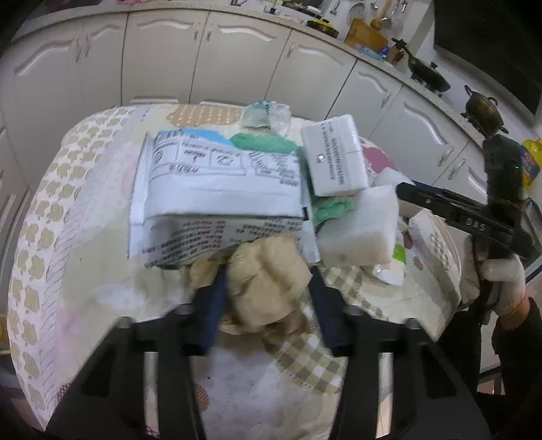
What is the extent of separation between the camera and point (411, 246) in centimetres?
23.3

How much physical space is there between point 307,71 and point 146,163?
1316 millimetres

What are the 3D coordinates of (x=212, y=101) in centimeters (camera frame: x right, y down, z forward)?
(-34.3, -73.8, 110.0)

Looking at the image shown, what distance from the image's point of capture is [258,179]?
0.381 feet

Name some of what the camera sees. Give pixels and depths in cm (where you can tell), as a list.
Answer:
- patterned tablecloth (85, 210)
- crumpled brown paper wad (268, 281): 10.1 cm
- white foam block (359, 230): 13.3 cm
- flattened white milk carton (217, 190): 10.5 cm
- small white box (334, 159): 12.1 cm

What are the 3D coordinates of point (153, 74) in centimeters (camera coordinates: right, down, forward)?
(-65.9, -84.3, 83.6)

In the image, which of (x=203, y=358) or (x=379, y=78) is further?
(x=379, y=78)

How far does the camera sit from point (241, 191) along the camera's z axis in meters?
0.111

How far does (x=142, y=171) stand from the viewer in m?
0.098

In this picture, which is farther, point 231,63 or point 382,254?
point 231,63

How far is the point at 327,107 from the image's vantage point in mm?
1258

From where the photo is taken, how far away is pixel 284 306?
0.329 ft

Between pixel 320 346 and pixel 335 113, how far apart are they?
1436 mm

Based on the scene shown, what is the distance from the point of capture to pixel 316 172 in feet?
0.420

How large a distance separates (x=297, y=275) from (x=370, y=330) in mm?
47

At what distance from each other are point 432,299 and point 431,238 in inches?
4.84

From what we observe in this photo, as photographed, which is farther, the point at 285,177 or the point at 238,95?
the point at 238,95

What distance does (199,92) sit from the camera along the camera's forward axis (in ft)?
3.380
